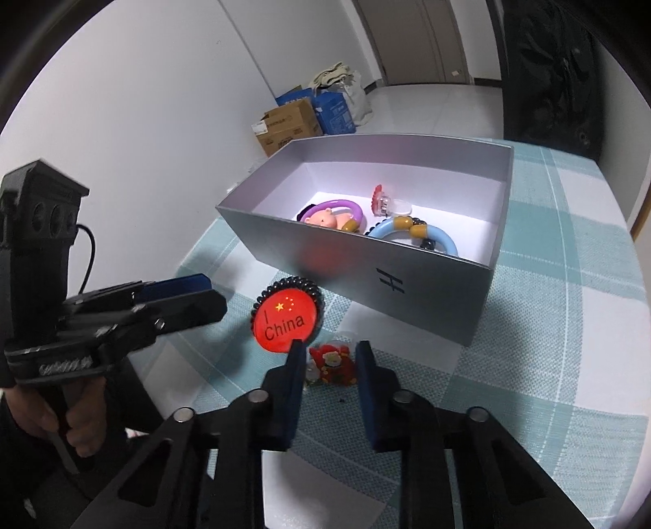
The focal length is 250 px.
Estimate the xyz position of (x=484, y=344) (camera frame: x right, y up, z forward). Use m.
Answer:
(0.078, -0.032, 0.109)

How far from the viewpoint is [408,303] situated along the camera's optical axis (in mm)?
113

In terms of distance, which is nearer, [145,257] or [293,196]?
[293,196]

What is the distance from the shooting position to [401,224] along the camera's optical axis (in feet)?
0.495

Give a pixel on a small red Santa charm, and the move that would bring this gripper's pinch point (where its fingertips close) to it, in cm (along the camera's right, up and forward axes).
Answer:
(335,363), offset (0.1, -0.2, -1.5)

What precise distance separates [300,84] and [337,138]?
1.505 meters

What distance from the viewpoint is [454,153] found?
127mm

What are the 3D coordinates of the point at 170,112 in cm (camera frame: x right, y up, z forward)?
(-65.2, 68.6, 68.3)

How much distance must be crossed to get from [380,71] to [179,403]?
2.689 meters

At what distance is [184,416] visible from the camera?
6.2 cm

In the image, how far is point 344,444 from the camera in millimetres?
105

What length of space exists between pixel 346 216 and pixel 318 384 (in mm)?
122

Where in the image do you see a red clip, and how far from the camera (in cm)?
(382, 201), 17.9 cm

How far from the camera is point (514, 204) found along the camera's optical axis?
0.150m

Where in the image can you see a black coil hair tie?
(293,283)

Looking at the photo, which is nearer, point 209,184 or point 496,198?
point 496,198

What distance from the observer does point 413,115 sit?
1.247 meters

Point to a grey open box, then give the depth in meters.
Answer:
(427, 293), 0.098 meters

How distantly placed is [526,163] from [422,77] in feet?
7.743

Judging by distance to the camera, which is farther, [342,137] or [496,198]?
[342,137]

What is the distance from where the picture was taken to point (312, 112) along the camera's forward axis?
99.2cm

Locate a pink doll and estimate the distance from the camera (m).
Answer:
[331, 215], 0.179 m
